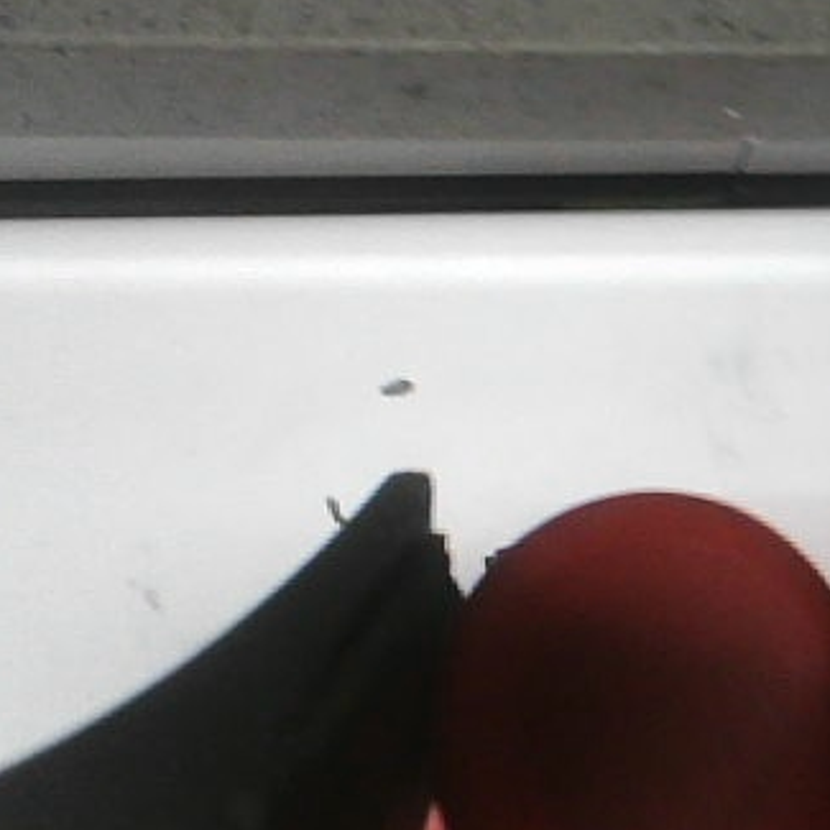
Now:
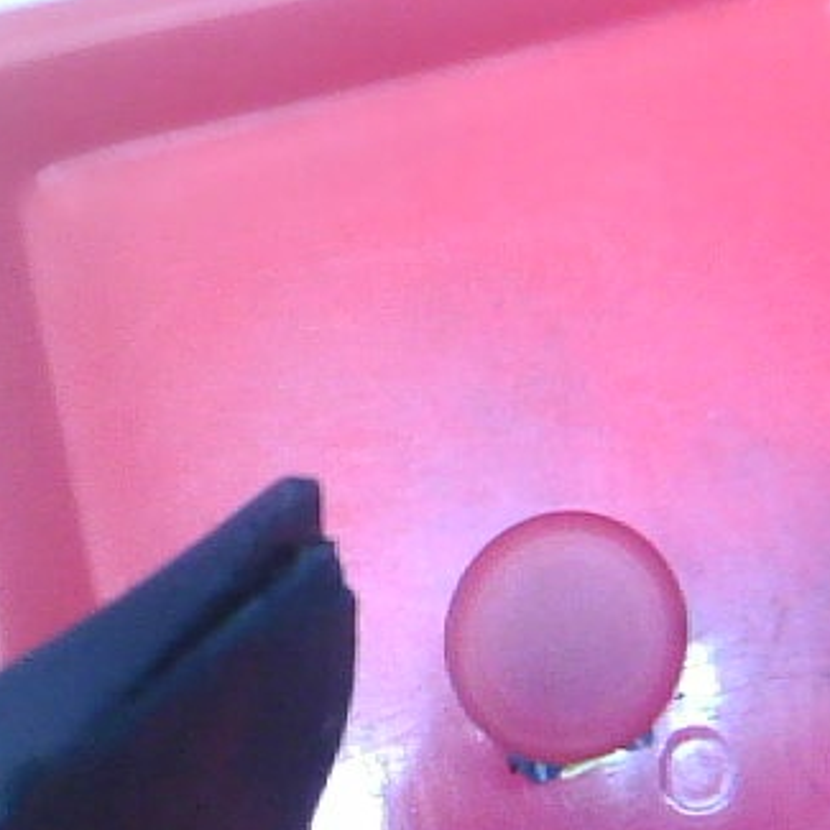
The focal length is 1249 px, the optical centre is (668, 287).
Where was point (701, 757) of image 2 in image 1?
out of view
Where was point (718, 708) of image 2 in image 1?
out of view
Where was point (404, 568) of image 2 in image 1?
out of view
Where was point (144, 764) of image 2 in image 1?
on the gripper
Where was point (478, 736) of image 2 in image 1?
out of view
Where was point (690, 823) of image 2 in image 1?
out of view
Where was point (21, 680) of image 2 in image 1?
on the gripper
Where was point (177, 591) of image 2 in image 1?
on the gripper
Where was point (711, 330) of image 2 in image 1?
out of view
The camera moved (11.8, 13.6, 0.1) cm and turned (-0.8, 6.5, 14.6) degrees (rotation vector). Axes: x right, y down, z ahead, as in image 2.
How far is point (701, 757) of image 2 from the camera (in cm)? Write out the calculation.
In image 1: out of view, so can't triangulate
Depth ≈ 25.8 cm
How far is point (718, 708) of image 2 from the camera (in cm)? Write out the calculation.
In image 1: out of view, so can't triangulate
Depth ≈ 26.2 cm
